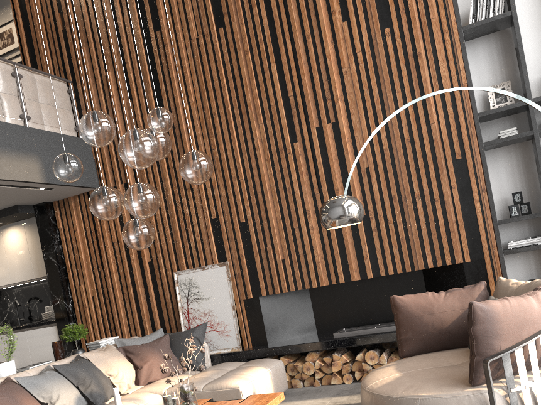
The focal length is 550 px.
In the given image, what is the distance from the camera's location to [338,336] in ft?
18.3

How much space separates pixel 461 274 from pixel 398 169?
46.1 inches

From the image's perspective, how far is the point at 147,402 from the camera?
4.63 m

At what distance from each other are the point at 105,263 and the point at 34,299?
1874 mm

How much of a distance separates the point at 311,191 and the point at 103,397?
2.86 m

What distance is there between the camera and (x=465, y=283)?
5194 millimetres

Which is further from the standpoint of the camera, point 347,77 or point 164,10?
point 164,10

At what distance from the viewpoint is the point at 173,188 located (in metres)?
6.39

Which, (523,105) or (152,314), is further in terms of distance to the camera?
(152,314)

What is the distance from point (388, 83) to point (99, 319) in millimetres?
4359

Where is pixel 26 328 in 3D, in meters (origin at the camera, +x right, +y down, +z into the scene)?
(-3.23, 1.65, 7.07)

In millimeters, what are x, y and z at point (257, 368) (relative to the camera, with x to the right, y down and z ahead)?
(-119, 1574, 5081)

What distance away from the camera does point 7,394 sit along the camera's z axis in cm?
399

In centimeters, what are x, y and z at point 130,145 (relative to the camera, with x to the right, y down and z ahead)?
(-80, -32, 321)

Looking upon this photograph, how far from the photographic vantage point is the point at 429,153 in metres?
5.33

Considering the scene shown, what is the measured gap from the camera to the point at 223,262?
6.08 metres

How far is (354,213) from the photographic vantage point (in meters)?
3.86

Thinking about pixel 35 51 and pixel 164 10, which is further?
pixel 35 51

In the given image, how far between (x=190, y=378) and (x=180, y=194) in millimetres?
2213

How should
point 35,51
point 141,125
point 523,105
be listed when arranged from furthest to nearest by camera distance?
point 35,51
point 141,125
point 523,105

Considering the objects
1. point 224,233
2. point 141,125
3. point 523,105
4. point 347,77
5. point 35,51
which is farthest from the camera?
point 35,51

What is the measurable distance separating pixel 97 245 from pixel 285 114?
2848 mm

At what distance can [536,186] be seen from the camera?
5.42 m
